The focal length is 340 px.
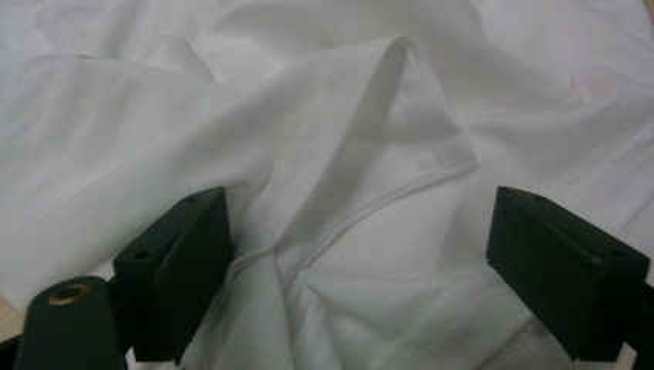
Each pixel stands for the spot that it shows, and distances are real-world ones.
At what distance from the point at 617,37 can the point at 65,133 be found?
0.21 metres

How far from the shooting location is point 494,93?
11.6 cm

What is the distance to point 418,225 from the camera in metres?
0.09

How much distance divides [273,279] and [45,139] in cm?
9.3

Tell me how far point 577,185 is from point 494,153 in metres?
0.03

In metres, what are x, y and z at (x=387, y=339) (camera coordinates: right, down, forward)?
(0.015, 0.039, 0.084)

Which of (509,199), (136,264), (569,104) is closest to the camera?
(136,264)

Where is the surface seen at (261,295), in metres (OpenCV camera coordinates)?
(-0.018, 0.029, 0.089)

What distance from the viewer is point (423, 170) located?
10.1cm

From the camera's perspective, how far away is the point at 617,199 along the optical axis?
0.09 metres

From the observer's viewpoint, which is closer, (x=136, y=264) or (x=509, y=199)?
(x=136, y=264)

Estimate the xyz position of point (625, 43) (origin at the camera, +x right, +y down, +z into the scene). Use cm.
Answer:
(11.4, -5.4, 12.8)

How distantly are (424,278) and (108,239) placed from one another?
0.291 feet

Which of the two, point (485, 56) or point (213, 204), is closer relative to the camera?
point (213, 204)

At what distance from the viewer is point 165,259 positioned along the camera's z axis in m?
0.07

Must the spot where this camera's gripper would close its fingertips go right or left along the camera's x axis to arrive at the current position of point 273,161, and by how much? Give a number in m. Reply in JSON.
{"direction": "left", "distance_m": 0.026}

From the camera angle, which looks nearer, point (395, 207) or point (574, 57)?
point (395, 207)

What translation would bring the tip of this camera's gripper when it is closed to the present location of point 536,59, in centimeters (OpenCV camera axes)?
(7.4, -5.8, 2.0)

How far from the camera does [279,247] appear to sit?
0.316 ft

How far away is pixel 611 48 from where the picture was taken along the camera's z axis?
5.01 inches

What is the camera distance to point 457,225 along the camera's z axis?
3.71 inches

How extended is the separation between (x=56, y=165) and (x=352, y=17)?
4.57 inches

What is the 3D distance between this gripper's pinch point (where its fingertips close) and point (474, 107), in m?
0.06

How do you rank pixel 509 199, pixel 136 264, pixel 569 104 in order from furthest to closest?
pixel 569 104 > pixel 509 199 > pixel 136 264

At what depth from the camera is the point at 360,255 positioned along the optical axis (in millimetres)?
93

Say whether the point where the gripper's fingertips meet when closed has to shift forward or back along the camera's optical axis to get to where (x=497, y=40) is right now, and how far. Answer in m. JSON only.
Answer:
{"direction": "forward", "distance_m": 0.033}

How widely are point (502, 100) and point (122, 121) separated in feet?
0.42
